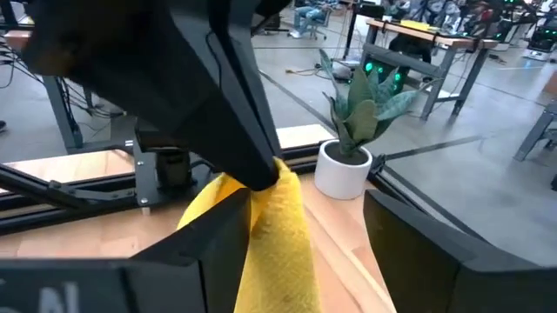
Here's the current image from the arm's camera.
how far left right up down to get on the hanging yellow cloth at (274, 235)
left by 0.4 inches, down by 0.2 inches
